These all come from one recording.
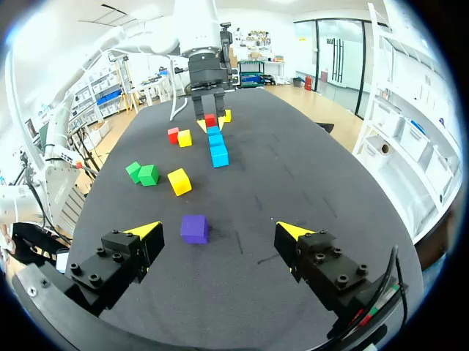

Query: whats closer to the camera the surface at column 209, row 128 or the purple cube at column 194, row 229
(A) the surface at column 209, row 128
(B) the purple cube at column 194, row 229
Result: (B)
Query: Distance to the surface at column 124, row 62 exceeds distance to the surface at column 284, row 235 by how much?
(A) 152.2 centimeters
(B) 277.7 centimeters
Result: (B)
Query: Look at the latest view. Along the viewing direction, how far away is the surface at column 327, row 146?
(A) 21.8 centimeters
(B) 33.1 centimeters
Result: (B)
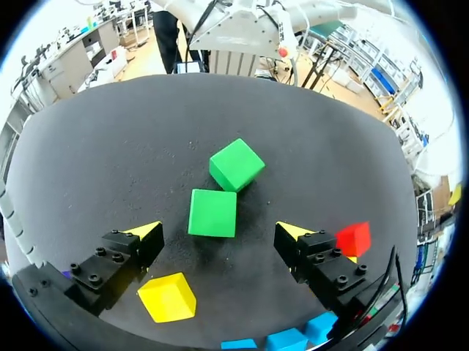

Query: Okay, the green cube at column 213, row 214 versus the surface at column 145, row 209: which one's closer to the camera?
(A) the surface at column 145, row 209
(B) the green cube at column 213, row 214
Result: (B)
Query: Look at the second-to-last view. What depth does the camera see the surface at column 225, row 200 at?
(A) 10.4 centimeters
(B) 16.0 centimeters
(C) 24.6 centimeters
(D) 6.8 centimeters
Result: (C)
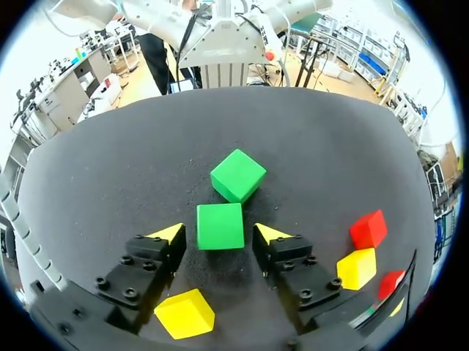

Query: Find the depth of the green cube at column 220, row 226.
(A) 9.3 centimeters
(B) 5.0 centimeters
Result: (A)
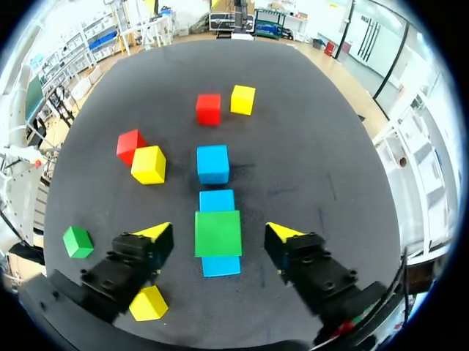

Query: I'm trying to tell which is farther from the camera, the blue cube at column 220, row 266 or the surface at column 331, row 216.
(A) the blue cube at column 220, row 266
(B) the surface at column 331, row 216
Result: (B)
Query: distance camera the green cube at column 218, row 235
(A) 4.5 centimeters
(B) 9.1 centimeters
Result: (B)
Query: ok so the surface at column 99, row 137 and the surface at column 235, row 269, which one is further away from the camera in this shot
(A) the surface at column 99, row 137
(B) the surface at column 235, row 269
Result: (A)
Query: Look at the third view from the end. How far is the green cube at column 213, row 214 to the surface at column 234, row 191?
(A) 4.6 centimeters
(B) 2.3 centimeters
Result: (B)
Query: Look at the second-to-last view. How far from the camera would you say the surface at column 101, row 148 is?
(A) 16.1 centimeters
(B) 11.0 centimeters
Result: (A)
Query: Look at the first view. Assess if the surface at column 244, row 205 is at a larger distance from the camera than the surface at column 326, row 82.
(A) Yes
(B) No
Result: (B)
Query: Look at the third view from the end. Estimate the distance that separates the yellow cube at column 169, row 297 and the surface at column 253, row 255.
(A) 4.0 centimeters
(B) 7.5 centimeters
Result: (B)
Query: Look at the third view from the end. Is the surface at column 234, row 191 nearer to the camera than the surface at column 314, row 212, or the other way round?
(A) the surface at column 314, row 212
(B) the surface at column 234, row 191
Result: (B)
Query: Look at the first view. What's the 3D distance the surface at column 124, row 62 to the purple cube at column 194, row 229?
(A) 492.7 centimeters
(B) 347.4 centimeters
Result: (A)
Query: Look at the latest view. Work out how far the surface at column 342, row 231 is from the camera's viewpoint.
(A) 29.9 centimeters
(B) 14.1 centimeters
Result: (B)
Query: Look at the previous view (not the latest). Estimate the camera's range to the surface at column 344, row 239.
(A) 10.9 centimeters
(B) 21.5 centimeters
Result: (A)
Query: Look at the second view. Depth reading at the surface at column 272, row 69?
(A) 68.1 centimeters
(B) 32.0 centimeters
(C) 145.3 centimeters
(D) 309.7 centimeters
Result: (C)
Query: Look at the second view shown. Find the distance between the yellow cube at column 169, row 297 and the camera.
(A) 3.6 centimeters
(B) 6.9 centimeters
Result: (B)
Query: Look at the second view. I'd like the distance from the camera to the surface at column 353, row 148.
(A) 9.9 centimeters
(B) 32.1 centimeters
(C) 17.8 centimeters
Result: (C)
